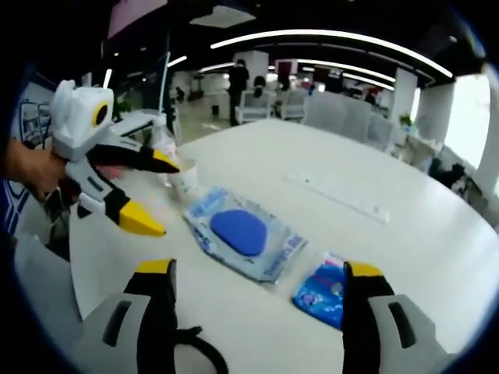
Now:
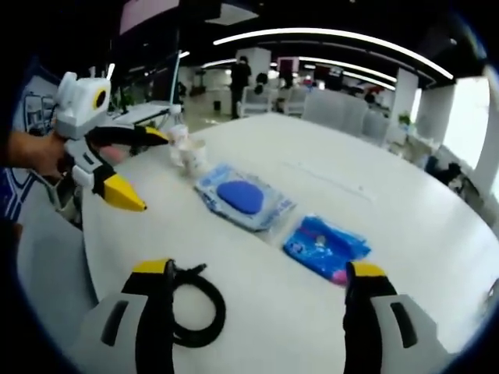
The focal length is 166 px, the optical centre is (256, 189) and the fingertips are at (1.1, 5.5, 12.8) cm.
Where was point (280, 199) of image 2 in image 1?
[287, 234]
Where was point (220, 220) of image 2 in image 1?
[215, 264]
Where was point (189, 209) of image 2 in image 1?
[180, 245]
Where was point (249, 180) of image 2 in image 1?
[249, 209]
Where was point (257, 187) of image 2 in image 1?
[259, 218]
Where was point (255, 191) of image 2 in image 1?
[256, 224]
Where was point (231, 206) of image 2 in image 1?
[227, 246]
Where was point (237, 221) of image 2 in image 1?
[235, 267]
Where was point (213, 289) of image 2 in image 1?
[213, 351]
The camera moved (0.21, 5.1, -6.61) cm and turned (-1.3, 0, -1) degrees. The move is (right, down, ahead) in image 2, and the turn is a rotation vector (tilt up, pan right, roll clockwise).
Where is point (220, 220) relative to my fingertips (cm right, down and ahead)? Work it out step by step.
Same point in image 1: (215, 264)
Lens distortion: too large to triangulate
Depth: about 29.8 cm
Right of the camera: about -6.8 cm
Down from the camera: about 5.6 cm
Offset = (right, down, depth) - fingertips = (-6.8, 5.6, 29.8) - (1.1, 5.5, 12.8) = (-7.9, 0.1, 17.0) cm
Would closing now pinch that exact spot? no
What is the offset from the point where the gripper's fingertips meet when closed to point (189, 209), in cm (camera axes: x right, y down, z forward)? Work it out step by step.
Same point in image 1: (180, 245)
Lens distortion: too large to triangulate
Depth: about 31.5 cm
Right of the camera: about -13.8 cm
Down from the camera: about 4.0 cm
Offset = (right, down, depth) - fingertips = (-13.8, 4.0, 31.5) - (1.1, 5.5, 12.8) = (-14.9, -1.5, 18.7) cm
Would closing now pinch that exact spot? no
